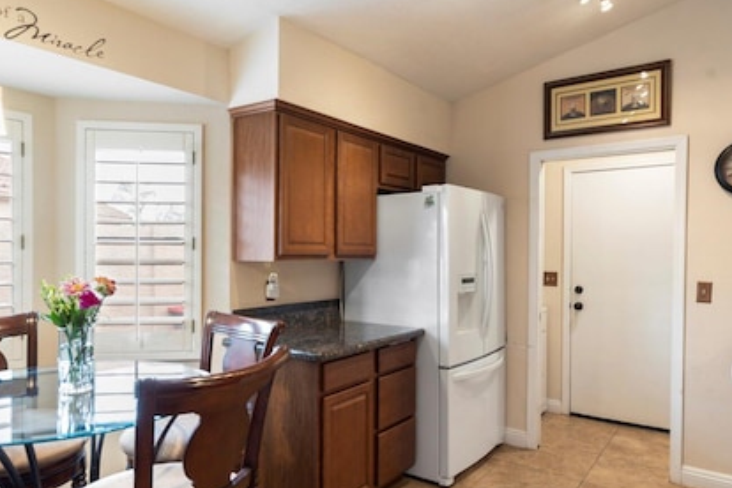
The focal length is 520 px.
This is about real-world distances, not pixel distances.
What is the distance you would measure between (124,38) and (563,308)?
3759 millimetres

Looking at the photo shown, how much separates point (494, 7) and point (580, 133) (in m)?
1.10

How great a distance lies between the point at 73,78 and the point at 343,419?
6.78 ft

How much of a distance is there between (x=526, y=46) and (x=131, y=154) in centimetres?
249

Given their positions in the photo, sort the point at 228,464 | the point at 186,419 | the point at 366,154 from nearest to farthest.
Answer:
1. the point at 228,464
2. the point at 186,419
3. the point at 366,154

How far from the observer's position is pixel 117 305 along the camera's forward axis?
2.66m

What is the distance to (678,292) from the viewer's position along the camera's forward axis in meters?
3.16

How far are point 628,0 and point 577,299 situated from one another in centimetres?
230

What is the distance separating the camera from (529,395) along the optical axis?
364 centimetres

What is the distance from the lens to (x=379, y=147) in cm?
336

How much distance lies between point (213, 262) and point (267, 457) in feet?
3.47

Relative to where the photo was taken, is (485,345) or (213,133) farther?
(485,345)

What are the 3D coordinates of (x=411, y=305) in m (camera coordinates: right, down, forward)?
(0.27, 0.37, 3.15)

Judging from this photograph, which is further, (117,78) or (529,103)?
(529,103)

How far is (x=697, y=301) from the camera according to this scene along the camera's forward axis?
312 cm

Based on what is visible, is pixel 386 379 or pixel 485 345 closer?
pixel 386 379

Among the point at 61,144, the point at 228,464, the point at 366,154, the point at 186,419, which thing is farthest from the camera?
the point at 366,154

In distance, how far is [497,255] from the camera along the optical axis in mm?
3518

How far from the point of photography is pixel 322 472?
2.40 m

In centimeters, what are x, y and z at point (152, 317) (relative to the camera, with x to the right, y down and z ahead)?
(-113, 39, 271)

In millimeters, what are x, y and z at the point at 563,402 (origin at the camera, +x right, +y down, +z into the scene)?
(1670, 1348, 4431)

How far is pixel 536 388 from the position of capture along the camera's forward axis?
12.0 feet

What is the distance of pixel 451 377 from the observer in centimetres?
303
